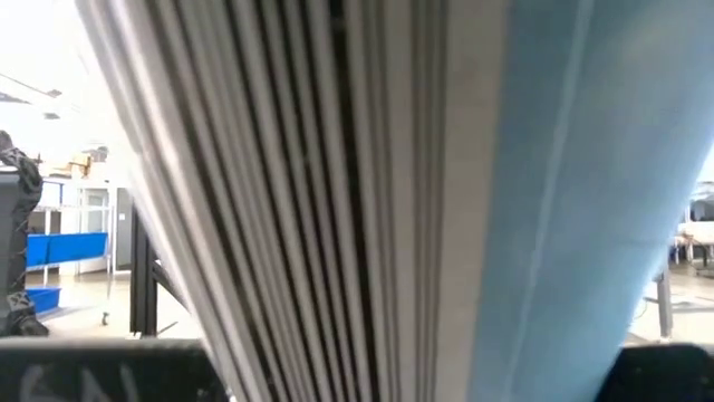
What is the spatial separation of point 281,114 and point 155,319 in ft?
2.47

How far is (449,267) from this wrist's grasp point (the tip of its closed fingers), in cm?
6.0

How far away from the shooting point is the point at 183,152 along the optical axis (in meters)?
0.05

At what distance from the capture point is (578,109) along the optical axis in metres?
0.04

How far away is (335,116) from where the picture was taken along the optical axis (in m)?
0.04

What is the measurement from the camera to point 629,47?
1.66 inches

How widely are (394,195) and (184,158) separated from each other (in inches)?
1.10

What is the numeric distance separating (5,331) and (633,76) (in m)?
0.88

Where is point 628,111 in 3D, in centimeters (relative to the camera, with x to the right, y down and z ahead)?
(3.4, -1.2, 4.5)

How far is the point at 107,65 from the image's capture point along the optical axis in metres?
0.04

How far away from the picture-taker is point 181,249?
0.05 metres

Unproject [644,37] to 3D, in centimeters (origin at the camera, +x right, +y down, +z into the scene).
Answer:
(3.4, -2.0, 4.2)

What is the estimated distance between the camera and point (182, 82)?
1.75 inches

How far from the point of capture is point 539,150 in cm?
4.6

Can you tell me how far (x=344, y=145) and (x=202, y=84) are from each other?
19 millimetres

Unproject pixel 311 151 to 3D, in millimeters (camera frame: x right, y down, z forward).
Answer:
(-6, -7, 46)

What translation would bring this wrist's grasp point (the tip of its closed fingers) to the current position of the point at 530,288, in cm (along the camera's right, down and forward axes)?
(1.4, -0.6, -5.8)

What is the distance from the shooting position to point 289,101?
1.76 inches

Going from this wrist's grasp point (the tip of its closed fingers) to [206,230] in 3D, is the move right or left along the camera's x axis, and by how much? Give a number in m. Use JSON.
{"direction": "left", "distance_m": 0.031}
